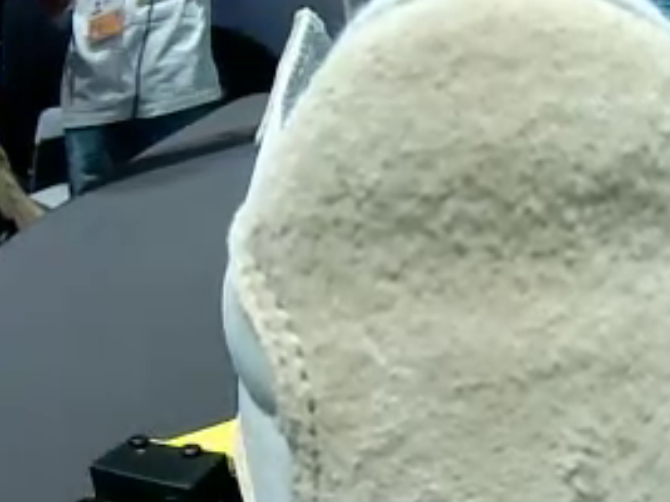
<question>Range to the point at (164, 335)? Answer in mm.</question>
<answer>234mm</answer>
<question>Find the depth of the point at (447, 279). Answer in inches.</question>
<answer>2.0in</answer>
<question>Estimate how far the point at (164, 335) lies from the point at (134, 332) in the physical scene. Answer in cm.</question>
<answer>1.9cm</answer>
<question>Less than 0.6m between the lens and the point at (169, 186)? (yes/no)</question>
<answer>yes</answer>
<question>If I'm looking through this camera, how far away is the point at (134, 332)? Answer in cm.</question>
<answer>23.9cm</answer>
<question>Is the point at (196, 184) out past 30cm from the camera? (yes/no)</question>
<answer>yes</answer>
